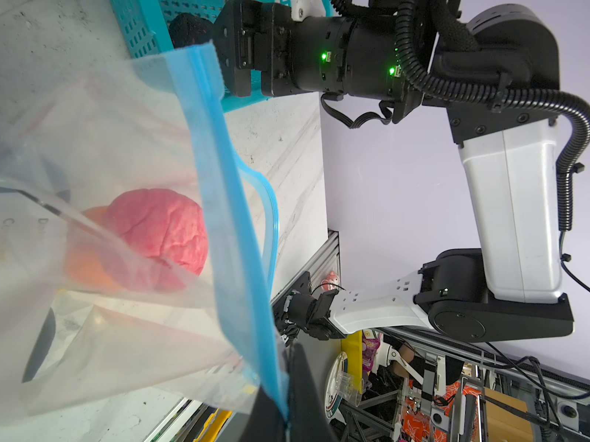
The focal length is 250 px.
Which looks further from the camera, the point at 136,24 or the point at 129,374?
the point at 129,374

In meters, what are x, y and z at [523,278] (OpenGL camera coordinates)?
(0.212, -0.050, -0.236)

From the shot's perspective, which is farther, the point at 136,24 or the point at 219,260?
the point at 136,24

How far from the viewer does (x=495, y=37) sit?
15.3 centimetres

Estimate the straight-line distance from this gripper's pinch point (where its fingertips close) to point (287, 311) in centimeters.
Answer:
49.7

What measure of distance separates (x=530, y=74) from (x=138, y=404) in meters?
0.476

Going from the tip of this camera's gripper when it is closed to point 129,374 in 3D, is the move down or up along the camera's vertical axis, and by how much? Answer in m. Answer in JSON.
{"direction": "down", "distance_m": 0.110}

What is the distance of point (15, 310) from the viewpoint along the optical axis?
0.199 m

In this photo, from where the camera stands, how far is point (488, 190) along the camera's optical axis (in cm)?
20.7

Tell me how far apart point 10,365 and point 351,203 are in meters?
0.722

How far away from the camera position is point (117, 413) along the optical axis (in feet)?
0.944

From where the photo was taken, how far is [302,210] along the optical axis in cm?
61.3

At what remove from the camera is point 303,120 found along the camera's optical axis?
575mm

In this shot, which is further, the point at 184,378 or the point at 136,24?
the point at 184,378

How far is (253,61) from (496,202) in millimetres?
237

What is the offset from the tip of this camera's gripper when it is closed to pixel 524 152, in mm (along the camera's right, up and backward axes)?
(168, 96, -88)

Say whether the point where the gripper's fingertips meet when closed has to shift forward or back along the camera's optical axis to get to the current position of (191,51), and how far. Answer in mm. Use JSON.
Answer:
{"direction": "back", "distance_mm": 29}

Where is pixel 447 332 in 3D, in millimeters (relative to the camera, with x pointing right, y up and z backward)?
(178, -121, -297)

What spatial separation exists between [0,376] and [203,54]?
0.971 feet

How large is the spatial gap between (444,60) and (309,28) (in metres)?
0.115

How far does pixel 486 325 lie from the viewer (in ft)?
0.873

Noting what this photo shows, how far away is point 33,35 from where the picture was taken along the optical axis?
0.199 metres

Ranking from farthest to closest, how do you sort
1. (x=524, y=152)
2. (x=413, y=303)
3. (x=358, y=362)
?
(x=358, y=362) > (x=413, y=303) > (x=524, y=152)

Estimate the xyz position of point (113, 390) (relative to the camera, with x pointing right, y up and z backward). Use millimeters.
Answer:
(-202, -176, -274)

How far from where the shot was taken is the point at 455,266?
1.034ft

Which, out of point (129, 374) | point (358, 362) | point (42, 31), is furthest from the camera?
point (358, 362)

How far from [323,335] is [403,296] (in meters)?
0.208
